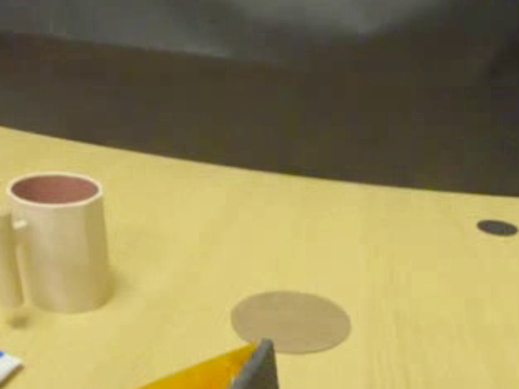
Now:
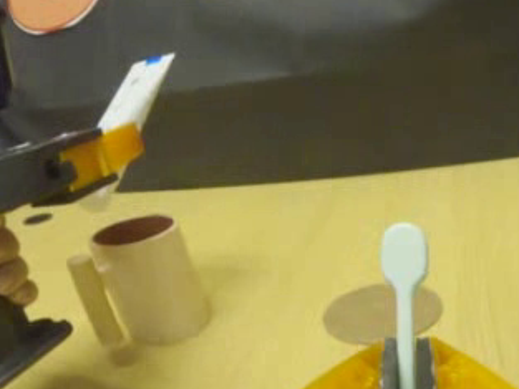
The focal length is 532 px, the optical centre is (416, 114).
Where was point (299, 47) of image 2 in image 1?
[246, 33]
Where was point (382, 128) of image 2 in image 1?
[303, 132]
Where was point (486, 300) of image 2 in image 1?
[390, 327]
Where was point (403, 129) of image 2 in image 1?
[323, 138]
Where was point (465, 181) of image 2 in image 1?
[371, 201]
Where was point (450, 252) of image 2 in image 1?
[356, 272]
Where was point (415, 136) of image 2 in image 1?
[332, 147]
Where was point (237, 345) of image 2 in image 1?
[138, 330]
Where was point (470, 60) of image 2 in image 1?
[407, 86]
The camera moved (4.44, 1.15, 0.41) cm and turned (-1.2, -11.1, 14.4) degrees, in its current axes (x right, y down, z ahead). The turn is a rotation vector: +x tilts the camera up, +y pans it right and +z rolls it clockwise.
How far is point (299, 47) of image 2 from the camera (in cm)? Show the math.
Same point in image 1: (246, 33)
Lens distortion: too large to triangulate
Depth by eye ≈ 75.6 cm
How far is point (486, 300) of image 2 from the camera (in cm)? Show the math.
Same point in image 1: (390, 327)
Lens distortion: too large to triangulate
Depth by eye ≈ 37.0 cm
